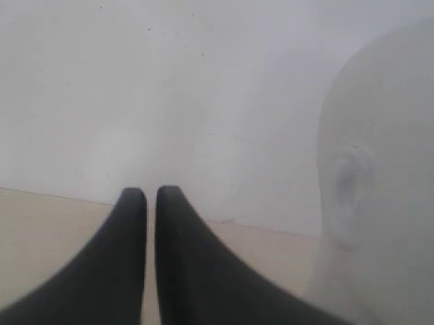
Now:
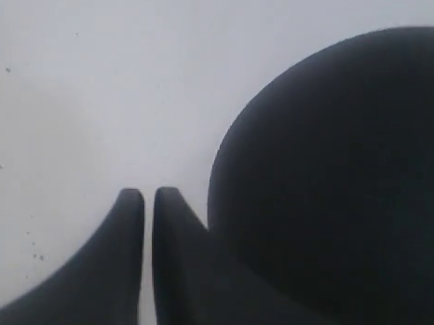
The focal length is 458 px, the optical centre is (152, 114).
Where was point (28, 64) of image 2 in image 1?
out of view
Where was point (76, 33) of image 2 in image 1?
out of view
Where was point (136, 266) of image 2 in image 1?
on the gripper
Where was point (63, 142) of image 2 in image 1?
out of view
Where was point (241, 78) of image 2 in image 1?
out of view
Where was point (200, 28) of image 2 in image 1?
out of view
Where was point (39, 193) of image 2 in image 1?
out of view
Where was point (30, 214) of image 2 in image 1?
out of view
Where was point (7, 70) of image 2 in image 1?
out of view
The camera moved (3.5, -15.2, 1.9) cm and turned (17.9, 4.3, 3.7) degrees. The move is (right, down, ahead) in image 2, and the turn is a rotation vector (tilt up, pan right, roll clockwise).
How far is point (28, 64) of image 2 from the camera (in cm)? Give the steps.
Match in image 1: out of view, so can't triangulate
Estimated depth ≈ 67.0 cm
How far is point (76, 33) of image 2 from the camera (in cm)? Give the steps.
Match in image 1: out of view, so can't triangulate
Estimated depth ≈ 67.9 cm
